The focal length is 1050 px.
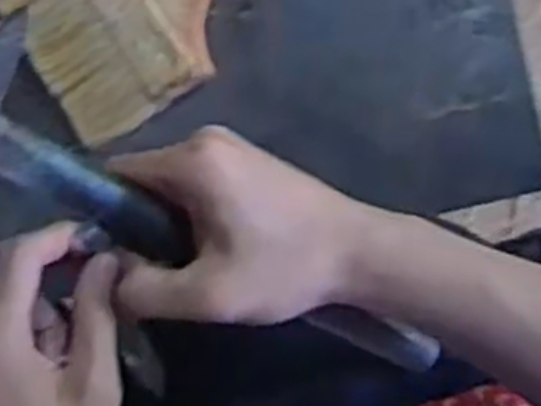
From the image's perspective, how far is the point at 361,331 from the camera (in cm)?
53.0

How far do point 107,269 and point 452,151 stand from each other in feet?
0.591

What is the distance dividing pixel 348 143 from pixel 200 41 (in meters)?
0.089

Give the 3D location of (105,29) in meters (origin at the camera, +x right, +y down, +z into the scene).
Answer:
(-0.079, -0.083, 0.494)

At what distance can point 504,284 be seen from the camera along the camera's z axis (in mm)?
453

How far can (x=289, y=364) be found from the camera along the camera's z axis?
61.7 centimetres

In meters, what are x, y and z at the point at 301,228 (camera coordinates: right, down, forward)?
(0.013, 0.010, 0.455)

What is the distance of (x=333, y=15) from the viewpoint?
51.0 centimetres

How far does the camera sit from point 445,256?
18.09 inches

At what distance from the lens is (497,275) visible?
45.5 centimetres

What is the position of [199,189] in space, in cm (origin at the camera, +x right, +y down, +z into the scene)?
(-3.0, -0.6, 44.9)

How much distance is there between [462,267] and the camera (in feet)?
1.496

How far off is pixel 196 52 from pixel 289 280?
0.123 meters

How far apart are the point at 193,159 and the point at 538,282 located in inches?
6.03

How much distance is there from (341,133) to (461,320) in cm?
11.5

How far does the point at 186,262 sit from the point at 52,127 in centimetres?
11.1

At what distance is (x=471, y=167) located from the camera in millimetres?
523

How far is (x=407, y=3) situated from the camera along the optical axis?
20.10 inches
